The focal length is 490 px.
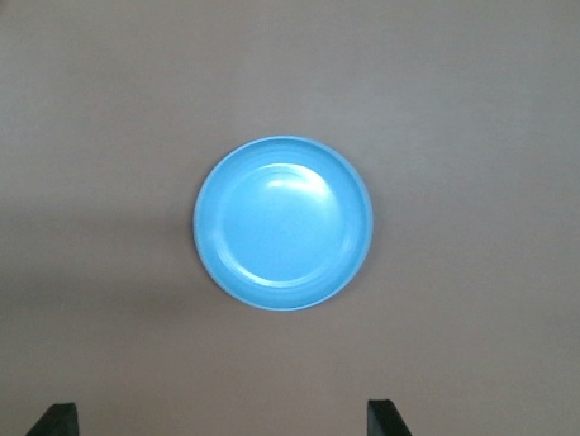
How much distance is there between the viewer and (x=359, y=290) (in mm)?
587

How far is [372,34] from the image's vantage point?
561 millimetres

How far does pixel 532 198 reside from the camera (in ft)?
1.929

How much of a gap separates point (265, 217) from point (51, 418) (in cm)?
44.2

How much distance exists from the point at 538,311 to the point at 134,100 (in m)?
0.537

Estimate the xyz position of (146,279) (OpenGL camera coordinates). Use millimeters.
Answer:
(-172, -73, -572)

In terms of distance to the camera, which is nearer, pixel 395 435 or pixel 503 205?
pixel 395 435

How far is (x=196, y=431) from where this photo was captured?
59.4cm

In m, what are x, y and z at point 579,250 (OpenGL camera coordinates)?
(0.340, -0.038, -0.597)

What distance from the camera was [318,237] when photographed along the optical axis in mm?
571

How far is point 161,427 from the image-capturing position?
0.591 meters

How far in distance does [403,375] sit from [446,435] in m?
0.096

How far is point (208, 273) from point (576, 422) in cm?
48.9

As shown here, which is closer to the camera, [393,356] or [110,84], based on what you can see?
[110,84]

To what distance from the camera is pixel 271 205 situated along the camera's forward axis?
0.566m

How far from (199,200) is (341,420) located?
0.320 m

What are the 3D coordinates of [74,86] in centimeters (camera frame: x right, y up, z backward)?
(-24.8, 15.1, -54.8)

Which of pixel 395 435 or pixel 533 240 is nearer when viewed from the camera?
pixel 395 435

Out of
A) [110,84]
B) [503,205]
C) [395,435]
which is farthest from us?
[503,205]

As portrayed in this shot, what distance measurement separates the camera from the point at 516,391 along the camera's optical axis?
610mm

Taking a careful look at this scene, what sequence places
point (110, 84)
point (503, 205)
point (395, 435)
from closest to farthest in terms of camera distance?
point (395, 435)
point (110, 84)
point (503, 205)

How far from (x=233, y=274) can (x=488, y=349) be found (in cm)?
32.1

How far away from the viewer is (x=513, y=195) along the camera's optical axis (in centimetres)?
58.6
